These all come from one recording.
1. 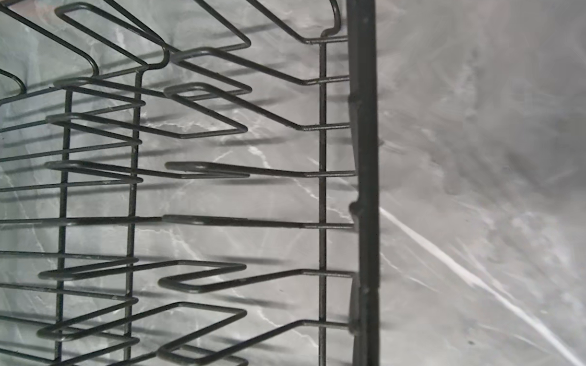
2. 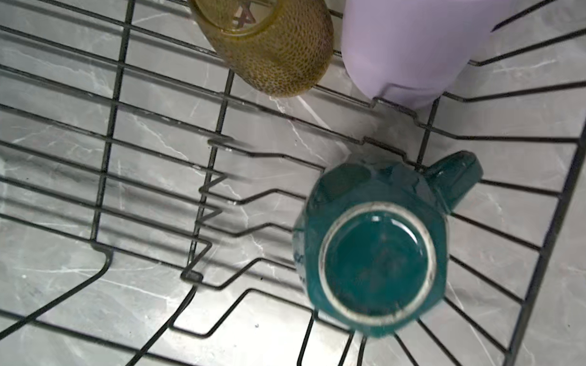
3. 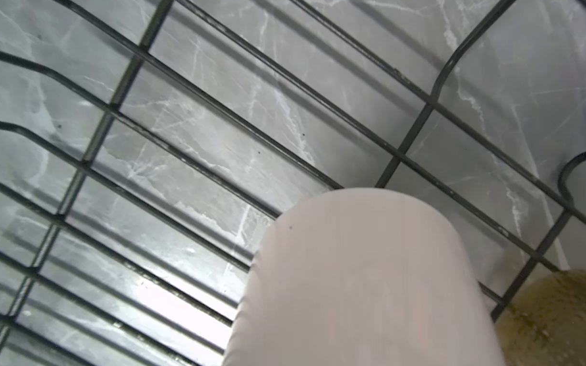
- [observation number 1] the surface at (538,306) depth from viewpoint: 13.7cm
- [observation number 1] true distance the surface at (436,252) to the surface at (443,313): 3.2cm
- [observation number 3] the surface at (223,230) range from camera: 17.4cm
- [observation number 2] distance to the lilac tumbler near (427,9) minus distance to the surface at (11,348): -23.0cm
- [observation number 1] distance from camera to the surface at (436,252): 16.6cm
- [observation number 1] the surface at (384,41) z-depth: 19.4cm
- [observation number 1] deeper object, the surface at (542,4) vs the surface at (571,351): the surface at (542,4)
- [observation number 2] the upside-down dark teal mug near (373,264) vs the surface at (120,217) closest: the upside-down dark teal mug near (373,264)
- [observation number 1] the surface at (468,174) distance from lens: 16.1cm
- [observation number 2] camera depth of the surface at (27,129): 31.2cm
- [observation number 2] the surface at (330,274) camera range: 12.3cm
